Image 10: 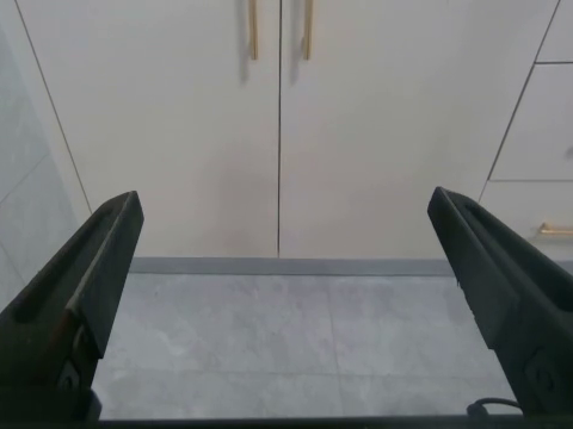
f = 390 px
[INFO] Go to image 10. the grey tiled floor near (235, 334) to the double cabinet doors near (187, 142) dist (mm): 450
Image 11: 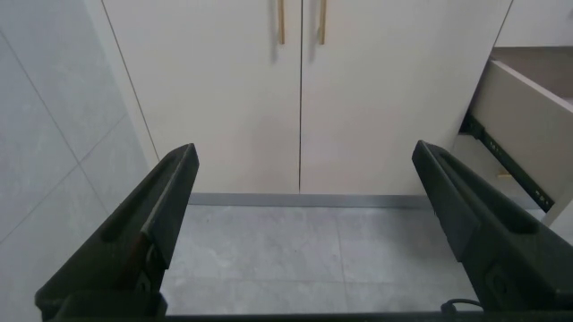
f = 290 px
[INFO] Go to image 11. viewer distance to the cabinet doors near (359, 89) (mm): 689
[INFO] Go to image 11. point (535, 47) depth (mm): 613
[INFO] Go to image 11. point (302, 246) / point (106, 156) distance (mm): 594
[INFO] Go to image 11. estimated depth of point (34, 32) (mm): 485
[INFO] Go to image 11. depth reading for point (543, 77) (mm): 653
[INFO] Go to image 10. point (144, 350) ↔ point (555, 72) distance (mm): 949
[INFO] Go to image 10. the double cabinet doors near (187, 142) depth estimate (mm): 730
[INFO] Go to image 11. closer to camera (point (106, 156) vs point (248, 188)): point (106, 156)
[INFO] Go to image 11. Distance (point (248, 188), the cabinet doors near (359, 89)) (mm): 453
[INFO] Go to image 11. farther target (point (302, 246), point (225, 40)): point (302, 246)
